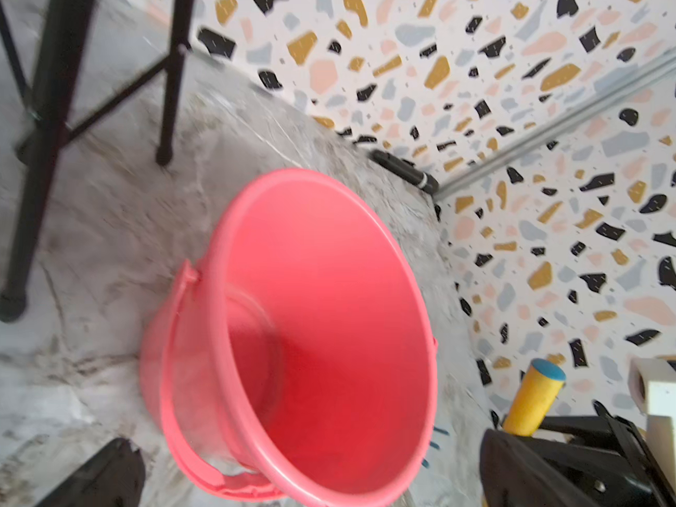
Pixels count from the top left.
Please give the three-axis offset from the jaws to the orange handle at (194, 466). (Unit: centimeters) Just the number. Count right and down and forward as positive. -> -7.0, 11.1, 7.1
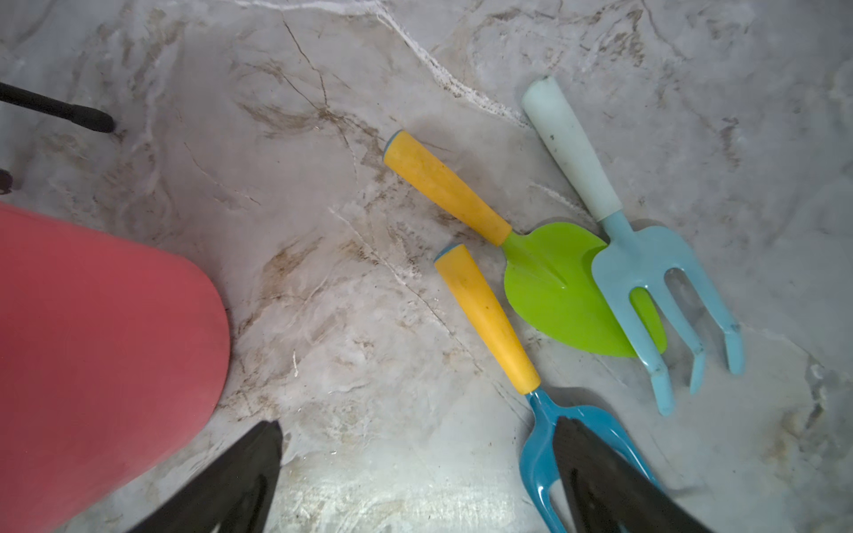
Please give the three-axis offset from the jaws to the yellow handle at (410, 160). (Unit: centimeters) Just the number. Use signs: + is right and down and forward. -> -0.8, -5.7, 14.5
